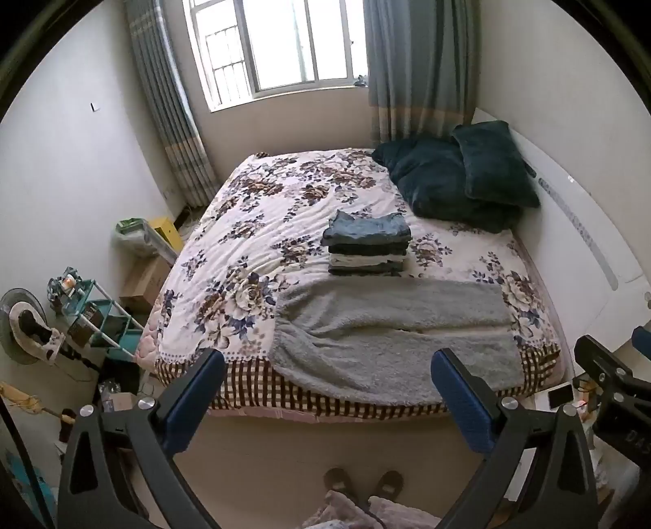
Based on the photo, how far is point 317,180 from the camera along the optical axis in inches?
58.66

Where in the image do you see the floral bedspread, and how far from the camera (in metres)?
(252,228), 1.242 metres

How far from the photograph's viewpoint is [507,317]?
2.479 feet

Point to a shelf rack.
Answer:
(97,317)

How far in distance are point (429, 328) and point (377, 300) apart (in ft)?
0.706

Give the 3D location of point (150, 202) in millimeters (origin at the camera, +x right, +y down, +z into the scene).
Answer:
(-1613, -682, 1800)

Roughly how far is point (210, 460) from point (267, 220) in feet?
4.279

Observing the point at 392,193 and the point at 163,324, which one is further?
the point at 392,193

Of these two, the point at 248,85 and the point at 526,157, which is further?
the point at 248,85

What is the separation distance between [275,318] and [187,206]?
7.113 feet

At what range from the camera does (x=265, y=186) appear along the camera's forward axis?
1520 millimetres

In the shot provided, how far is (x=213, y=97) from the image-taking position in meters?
1.699

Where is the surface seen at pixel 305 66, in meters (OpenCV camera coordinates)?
(-0.176, -1.751, 1.521)

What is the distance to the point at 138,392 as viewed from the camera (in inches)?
42.09

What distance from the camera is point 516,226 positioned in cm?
108.0

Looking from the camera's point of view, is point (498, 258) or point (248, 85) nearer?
point (498, 258)

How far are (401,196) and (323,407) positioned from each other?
1.135 meters

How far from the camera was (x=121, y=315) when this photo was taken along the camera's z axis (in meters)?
1.193

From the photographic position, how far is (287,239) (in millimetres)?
1156
